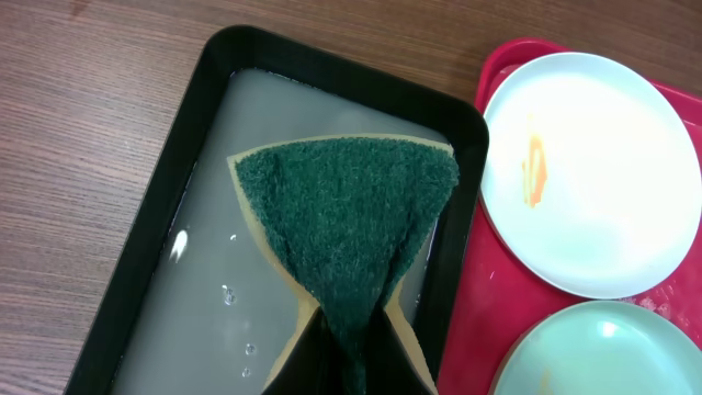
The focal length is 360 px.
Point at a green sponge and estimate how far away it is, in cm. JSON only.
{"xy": [347, 195], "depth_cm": 8.5}
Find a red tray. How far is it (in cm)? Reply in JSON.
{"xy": [506, 300], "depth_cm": 25.8}
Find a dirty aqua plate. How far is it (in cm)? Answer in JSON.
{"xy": [606, 349], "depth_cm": 25.8}
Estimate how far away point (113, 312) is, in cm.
19.1
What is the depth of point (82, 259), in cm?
22.2
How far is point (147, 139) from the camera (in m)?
0.24
